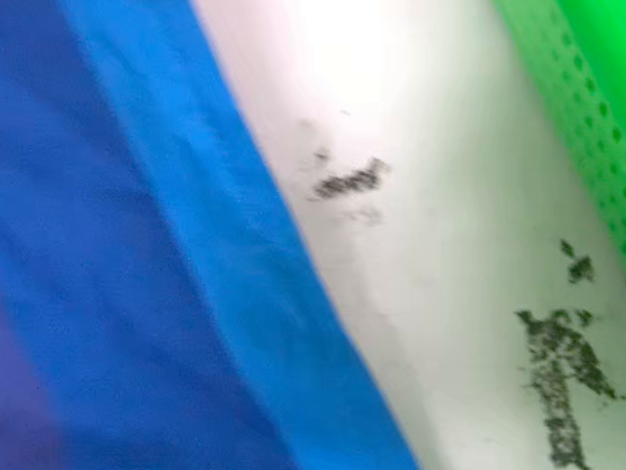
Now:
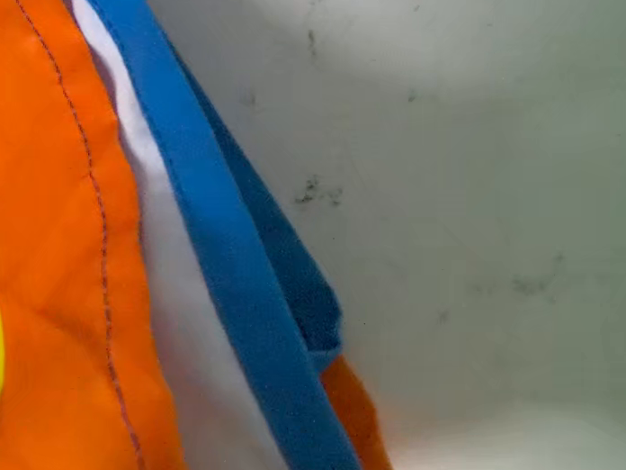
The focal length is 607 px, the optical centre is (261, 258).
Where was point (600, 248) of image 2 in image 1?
out of view
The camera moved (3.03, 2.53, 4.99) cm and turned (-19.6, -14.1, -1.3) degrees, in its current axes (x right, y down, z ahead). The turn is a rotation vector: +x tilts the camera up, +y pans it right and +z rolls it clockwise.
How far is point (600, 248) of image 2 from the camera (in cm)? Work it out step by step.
Match in image 1: out of view, so can't triangulate
Estimated depth ≈ 12.4 cm
